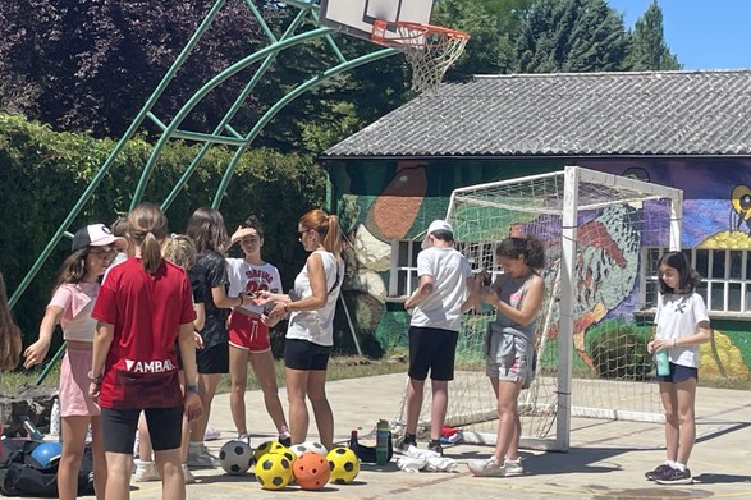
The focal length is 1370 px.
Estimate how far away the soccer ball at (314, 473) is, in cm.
973.4
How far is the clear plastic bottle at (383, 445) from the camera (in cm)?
1096.1
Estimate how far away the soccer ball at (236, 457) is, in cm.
1026.6
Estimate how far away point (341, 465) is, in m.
10.031
